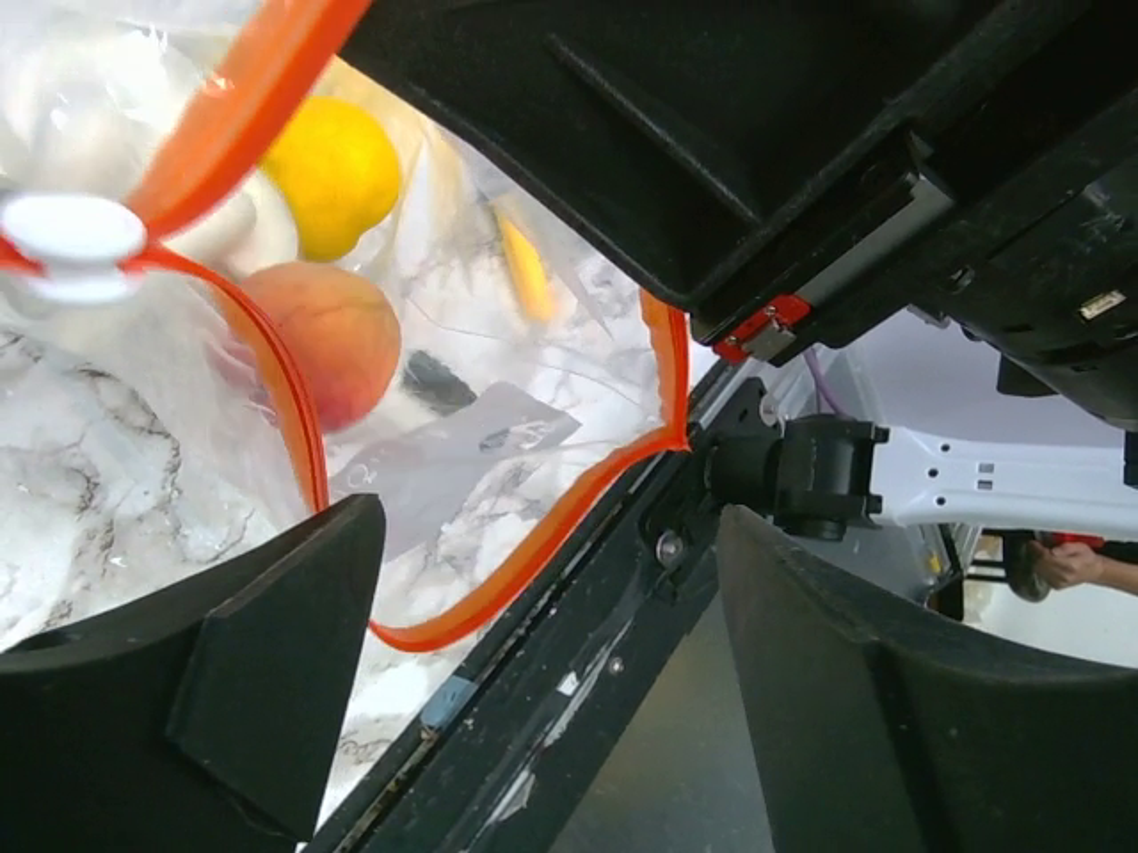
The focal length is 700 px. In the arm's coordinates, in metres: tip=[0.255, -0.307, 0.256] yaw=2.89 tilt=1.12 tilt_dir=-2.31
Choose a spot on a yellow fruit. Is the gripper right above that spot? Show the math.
Yellow fruit: at (329, 173)
Going straight down, the gripper lands at: (206, 496)
Error right in the picture ≈ 0.027 m
Error up in the picture ≈ 0.139 m
Picture right, in the arm's axes = (cos(yaw), sin(yaw)) = (cos(2.89), sin(2.89)) = (-0.969, 0.249)
Picture up, in the arm's axes = (-sin(yaw), cos(yaw)) = (-0.249, -0.969)
Move = error right · picture right + error up · picture up = 0.027 · (-0.969, 0.249) + 0.139 · (-0.249, -0.969) = (-0.061, -0.128) m
Target = tip + move = (0.255, -0.307) + (-0.061, -0.128) = (0.194, -0.435) m
Length of the move = √((-0.061)² + (-0.128)²) = 0.142 m
Lined up (within 0.02 m)? 0.142 ≥ 0.02, so no
